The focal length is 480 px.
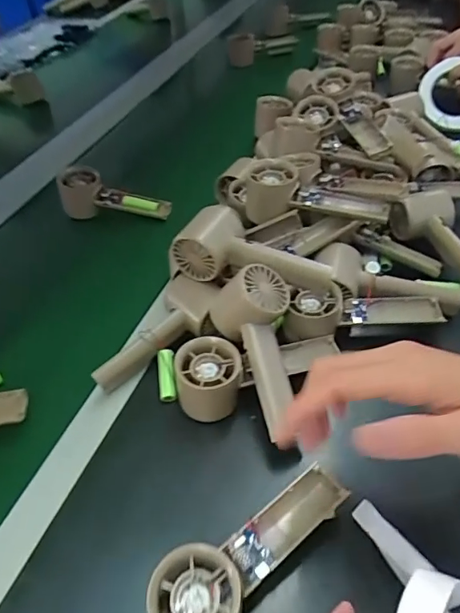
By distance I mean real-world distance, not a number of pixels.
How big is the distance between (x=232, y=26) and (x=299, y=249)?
979 mm

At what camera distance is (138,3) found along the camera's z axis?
1481 mm

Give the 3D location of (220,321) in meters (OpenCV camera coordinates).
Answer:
(-0.009, 0.014, 0.454)

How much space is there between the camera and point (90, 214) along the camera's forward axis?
0.696 m

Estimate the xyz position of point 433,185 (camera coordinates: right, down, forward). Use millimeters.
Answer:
(270, -161, 631)

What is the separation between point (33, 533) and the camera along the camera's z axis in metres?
0.379

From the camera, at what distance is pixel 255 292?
42.2 centimetres

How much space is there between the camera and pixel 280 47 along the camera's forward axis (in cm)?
108.2

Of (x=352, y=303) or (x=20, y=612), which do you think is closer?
(x=20, y=612)

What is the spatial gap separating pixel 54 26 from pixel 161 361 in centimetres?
145.4

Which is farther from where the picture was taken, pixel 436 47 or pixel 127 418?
pixel 436 47

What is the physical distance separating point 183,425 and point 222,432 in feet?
0.120

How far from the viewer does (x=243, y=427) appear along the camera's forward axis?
0.442 metres

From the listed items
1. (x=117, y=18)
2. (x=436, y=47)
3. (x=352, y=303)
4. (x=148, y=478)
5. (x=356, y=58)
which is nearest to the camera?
(x=148, y=478)

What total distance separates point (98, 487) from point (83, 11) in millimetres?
1711

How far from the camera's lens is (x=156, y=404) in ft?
1.488

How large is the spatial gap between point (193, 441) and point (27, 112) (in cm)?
100.2

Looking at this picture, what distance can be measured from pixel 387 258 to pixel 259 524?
1.120 ft

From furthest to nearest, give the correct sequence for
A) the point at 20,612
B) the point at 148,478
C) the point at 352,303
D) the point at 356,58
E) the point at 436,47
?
the point at 356,58 → the point at 436,47 → the point at 352,303 → the point at 148,478 → the point at 20,612

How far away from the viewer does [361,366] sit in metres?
0.276

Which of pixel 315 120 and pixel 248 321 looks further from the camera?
pixel 315 120

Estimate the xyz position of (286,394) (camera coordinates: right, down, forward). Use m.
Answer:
(0.049, 0.076, 0.411)

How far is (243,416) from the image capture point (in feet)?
1.447
